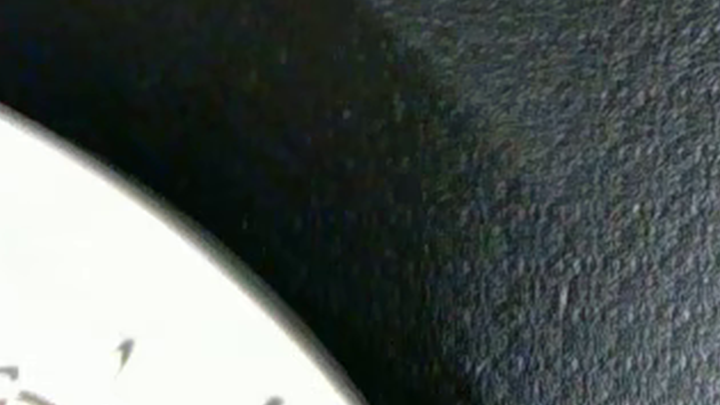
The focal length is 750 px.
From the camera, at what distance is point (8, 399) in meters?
0.10

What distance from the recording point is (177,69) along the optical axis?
0.09 metres

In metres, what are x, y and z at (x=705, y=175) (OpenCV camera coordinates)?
(0.038, -0.003, 0.078)

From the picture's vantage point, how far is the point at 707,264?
8.0 centimetres

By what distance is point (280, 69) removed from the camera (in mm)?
86

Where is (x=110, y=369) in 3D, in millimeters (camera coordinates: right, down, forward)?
(-31, 21, 96)

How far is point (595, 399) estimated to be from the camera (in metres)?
0.09

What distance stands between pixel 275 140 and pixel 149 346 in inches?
1.17

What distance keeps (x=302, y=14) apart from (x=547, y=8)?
0.087 ft

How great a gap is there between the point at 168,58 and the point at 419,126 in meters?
0.03

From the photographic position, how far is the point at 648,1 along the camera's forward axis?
0.246 ft

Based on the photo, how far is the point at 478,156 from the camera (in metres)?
0.08

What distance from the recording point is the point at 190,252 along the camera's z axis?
0.09 meters

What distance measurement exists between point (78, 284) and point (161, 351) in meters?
0.01

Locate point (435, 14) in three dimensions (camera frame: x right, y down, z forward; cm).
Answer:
(0.8, -2.0, 8.0)

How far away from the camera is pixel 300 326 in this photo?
90 mm

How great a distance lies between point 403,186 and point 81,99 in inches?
1.53
